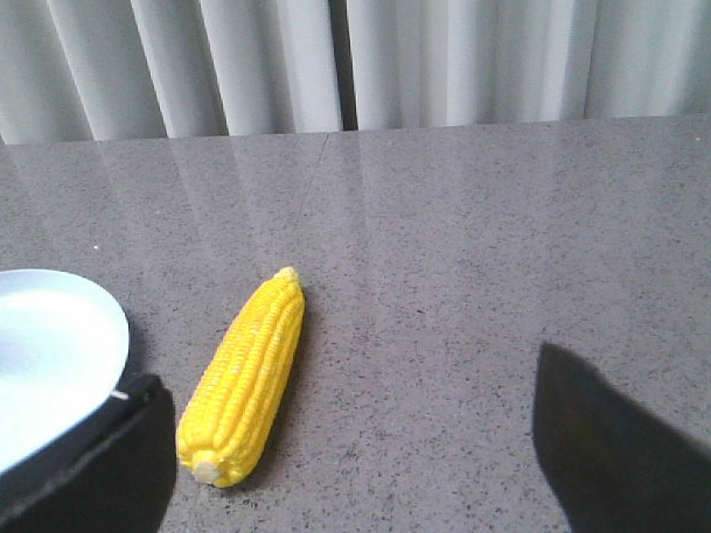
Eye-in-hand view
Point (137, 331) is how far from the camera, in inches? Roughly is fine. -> About 18 inches from the camera.
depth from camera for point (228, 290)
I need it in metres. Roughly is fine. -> Close to 0.49 metres.
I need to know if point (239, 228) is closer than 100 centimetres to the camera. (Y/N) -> Y.
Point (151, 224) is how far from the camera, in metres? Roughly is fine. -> 0.59 metres or so.
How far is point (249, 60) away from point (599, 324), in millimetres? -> I'd say 537 millimetres.
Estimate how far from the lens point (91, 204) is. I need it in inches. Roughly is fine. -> Maybe 25 inches.
